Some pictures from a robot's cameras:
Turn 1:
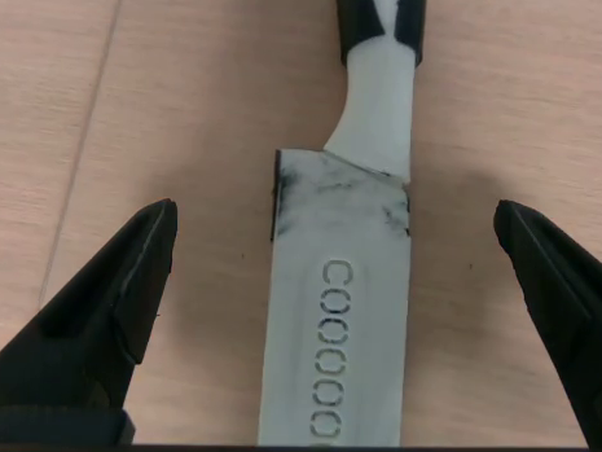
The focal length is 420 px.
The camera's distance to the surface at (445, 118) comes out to 0.16 metres.
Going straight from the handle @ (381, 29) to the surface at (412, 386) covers 0.13 metres.
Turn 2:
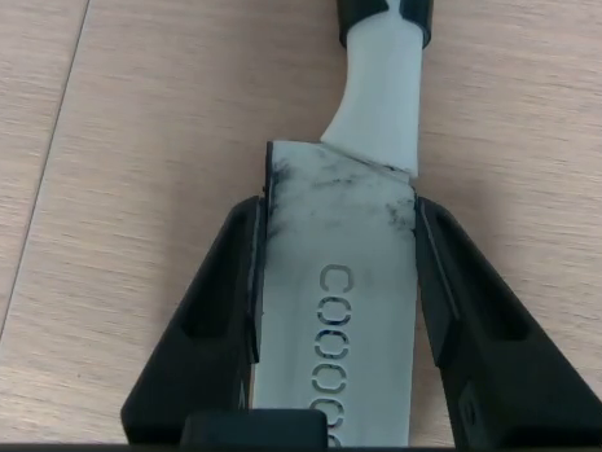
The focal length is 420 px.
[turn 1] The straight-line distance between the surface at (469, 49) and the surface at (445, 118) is 0.03 metres.
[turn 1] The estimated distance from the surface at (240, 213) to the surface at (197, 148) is 0.03 metres.
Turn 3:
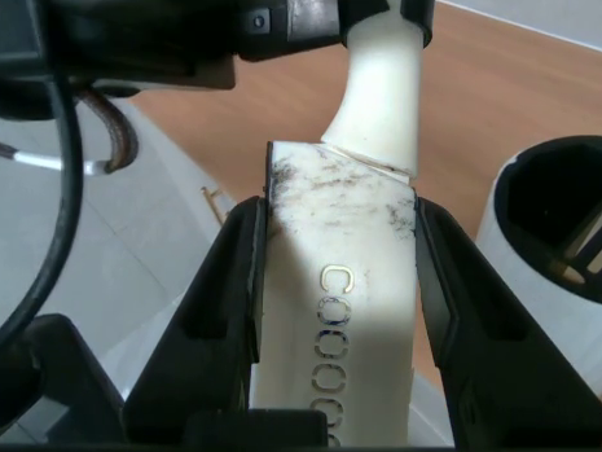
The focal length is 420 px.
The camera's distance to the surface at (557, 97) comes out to 0.64 metres.
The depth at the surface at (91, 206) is 1.08 metres.
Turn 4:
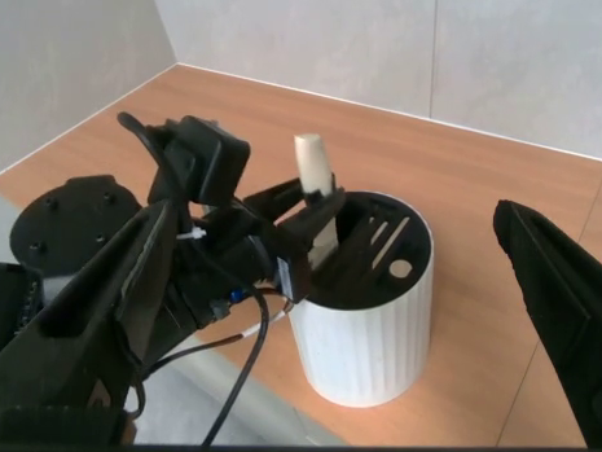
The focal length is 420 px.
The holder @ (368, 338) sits 0.40 metres from the camera.
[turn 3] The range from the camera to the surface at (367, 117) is 0.16 metres.
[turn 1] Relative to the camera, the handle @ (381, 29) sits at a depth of 0.15 metres.
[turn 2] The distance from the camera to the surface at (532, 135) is 0.15 metres.
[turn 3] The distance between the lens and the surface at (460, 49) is 0.77 metres.
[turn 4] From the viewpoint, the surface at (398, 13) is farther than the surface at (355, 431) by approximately 0.26 metres.
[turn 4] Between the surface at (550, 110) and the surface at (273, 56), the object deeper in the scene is the surface at (273, 56).
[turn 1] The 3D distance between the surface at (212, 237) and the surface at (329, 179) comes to 0.05 metres.
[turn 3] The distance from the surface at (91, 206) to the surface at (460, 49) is 0.94 metres.
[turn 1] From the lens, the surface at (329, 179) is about 0.14 metres away.
